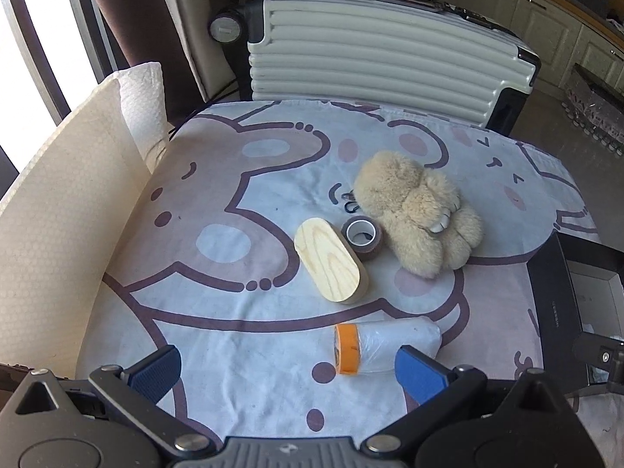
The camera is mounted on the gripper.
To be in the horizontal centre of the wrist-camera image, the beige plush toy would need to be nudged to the left.
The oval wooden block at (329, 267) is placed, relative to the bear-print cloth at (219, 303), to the right in this shot.
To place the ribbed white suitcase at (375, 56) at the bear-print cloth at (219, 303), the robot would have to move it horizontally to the left in the image.
